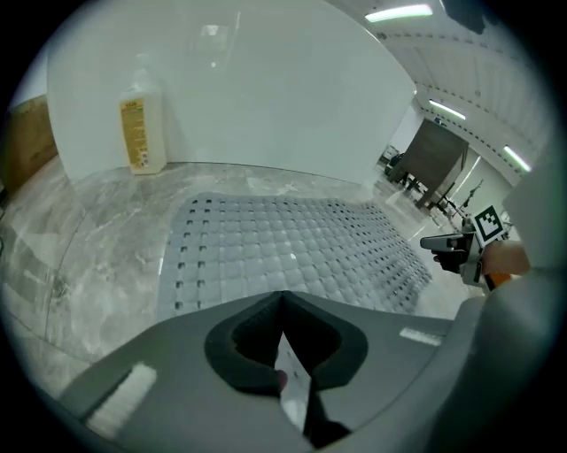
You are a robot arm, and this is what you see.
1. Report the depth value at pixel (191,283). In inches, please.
6.1 inches
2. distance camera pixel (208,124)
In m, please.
0.278 meters
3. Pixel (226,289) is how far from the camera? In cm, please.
16.6 centimeters
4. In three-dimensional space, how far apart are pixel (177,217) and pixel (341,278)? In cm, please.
33.3 centimeters
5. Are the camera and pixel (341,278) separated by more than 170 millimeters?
Yes
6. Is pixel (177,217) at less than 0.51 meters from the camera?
Yes
